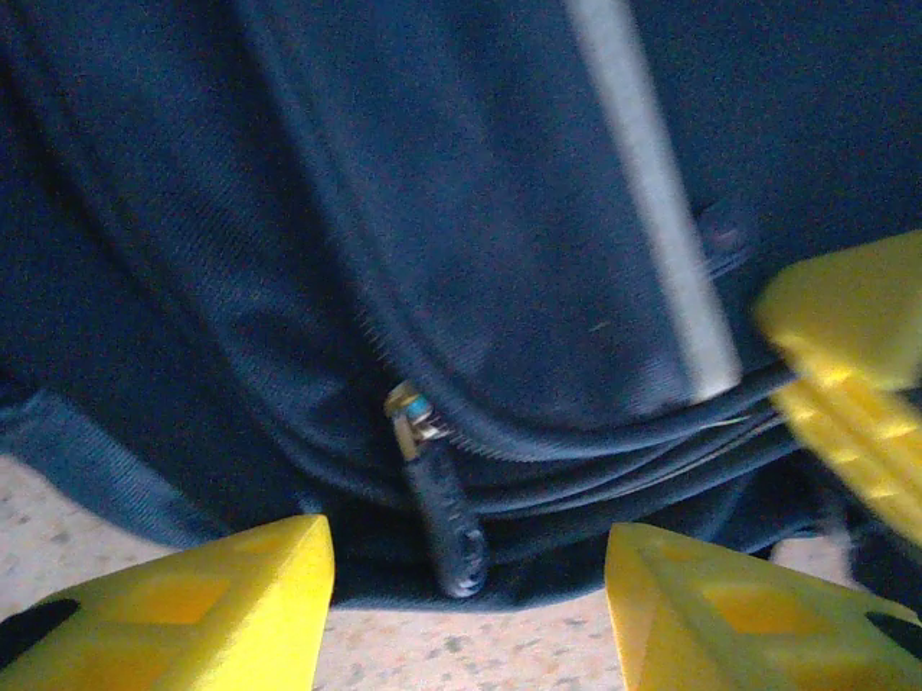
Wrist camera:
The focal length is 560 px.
Q: Does the part of the bag near (283, 209) fall inside the left half of the frame?
A: yes
Q: If I push the bag near (283, 209) from its right side, will it move away from the centre or toward the centre of the photo?
A: away from the centre
